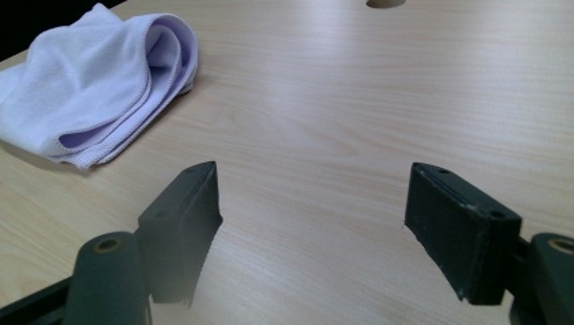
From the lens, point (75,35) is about 12.4 in away.
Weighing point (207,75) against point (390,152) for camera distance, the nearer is point (390,152).
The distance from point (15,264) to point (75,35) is 9.5 in.
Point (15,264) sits 7.8 in from the camera.
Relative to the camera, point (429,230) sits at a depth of 3.4 in.
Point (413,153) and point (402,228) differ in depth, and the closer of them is point (402,228).
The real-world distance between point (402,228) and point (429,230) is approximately 3.3 in.
